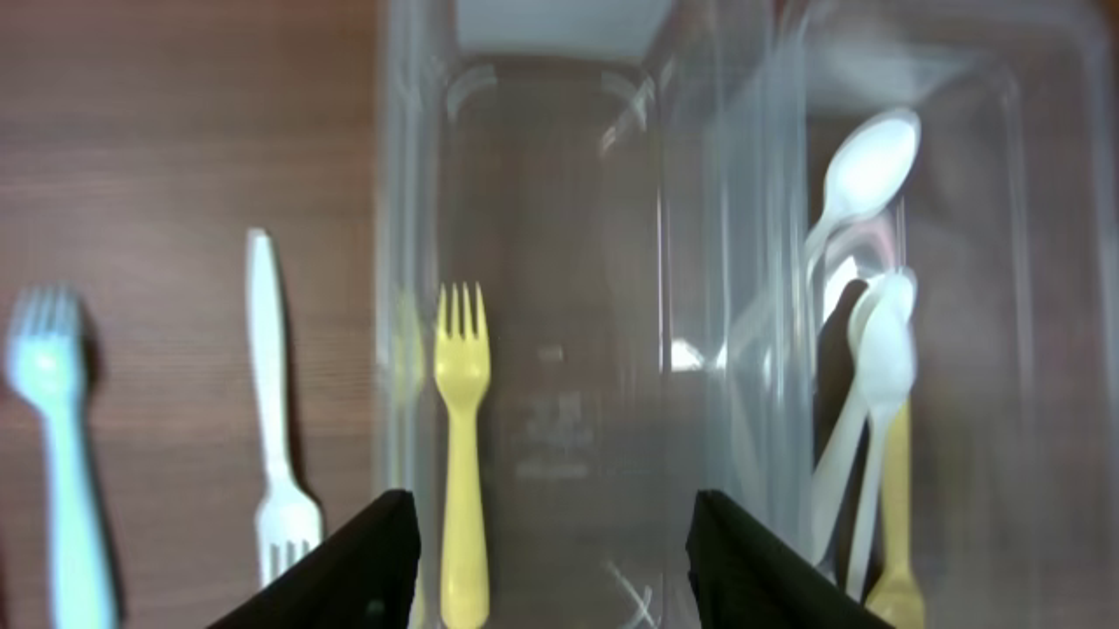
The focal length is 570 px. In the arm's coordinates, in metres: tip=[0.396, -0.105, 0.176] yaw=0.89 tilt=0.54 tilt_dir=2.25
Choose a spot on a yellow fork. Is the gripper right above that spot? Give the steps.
Yellow fork: at (460, 343)
Going straight down, the gripper lands at: (508, 411)
Offset right in the picture: about -0.024 m
Offset up in the picture: about 0.032 m
Picture right, in the arm's axes = (cos(yaw), sin(yaw)) = (cos(0.89), sin(0.89)) = (0.629, 0.777)
Picture up, in the arm's axes = (-sin(yaw), cos(yaw)) = (-0.777, 0.629)
Move = offset right * picture right + offset up * picture up = -0.024 * (0.629, 0.777) + 0.032 * (-0.777, 0.629) = (-0.040, 0.001) m
Target = tip + move = (0.396, -0.105) + (-0.040, 0.001) = (0.356, -0.104) m
Distance to move = sqrt((-0.040)^2 + 0.001^2) = 0.040 m
Lined up (within 0.02 m)? 0.040 >= 0.02, so no
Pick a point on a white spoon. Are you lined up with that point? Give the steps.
White spoon: at (880, 338)
Going straight down, the gripper lands at: (508, 411)
Offset right in the picture: about 0.186 m
Offset up in the picture: about 0.039 m
Picture right, in the arm's axes = (cos(yaw), sin(yaw)) = (cos(0.89), sin(0.89)) = (0.629, 0.777)
Picture up, in the arm's axes = (-sin(yaw), cos(yaw)) = (-0.777, 0.629)
Move = offset right * picture right + offset up * picture up = 0.186 * (0.629, 0.777) + 0.039 * (-0.777, 0.629) = (0.087, 0.169) m
Target = tip + move = (0.396, -0.105) + (0.087, 0.169) = (0.483, 0.064) m
Distance to move = sqrt(0.087^2 + 0.169^2) = 0.190 m
Lined up (within 0.02 m)? 0.190 >= 0.02, so no
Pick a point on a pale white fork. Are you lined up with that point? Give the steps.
Pale white fork: at (289, 518)
Going straight down, the gripper lands at: (508, 411)
Offset right in the picture: about -0.100 m
Offset up in the picture: about -0.049 m
Picture right, in the arm's axes = (cos(yaw), sin(yaw)) = (cos(0.89), sin(0.89)) = (0.629, 0.777)
Picture up, in the arm's axes = (-sin(yaw), cos(yaw)) = (-0.777, 0.629)
Move = offset right * picture right + offset up * picture up = -0.100 * (0.629, 0.777) + (-0.049) * (-0.777, 0.629) = (-0.025, -0.109) m
Target = tip + move = (0.396, -0.105) + (-0.025, -0.109) = (0.371, -0.214) m
Distance to move = sqrt((-0.025)^2 + (-0.109)^2) = 0.112 m
Lined up (within 0.02 m)? 0.112 >= 0.02, so no
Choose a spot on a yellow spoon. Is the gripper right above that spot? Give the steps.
Yellow spoon: at (896, 601)
Going straight down, the gripper lands at: (508, 411)
Offset right in the picture: about 0.199 m
Offset up in the picture: about -0.096 m
Picture right, in the arm's axes = (cos(yaw), sin(yaw)) = (cos(0.89), sin(0.89)) = (0.629, 0.777)
Picture up, in the arm's axes = (-sin(yaw), cos(yaw)) = (-0.777, 0.629)
Move = offset right * picture right + offset up * picture up = 0.199 * (0.629, 0.777) + (-0.096) * (-0.777, 0.629) = (0.200, 0.094) m
Target = tip + move = (0.396, -0.105) + (0.200, 0.094) = (0.596, -0.011) m
Distance to move = sqrt(0.200^2 + 0.094^2) = 0.221 m
Lined up (within 0.02 m)? 0.221 >= 0.02, so no
